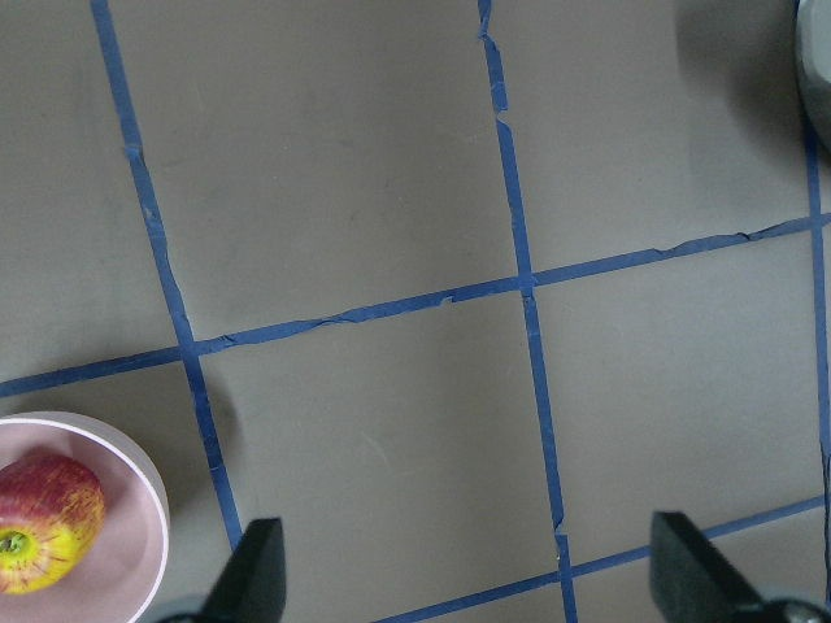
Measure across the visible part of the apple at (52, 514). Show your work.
Real size ≈ 7.8 cm
Edges: (52, 452), (52, 584)
Apparent size = 584 − 452 = 132 px
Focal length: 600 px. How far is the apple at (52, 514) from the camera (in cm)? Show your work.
Distance from the camera = focal length × real size ÷ apparent size = 600 × 7.8 ÷ 132 = 35.5 cm
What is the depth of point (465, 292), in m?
0.420
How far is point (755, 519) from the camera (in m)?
0.495
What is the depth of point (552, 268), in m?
0.428
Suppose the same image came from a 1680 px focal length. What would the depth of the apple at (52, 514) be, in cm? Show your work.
Distance from the camera = focal length × real size ÷ apparent size = 1680 × 7.8 ÷ 132 = 99.3 cm
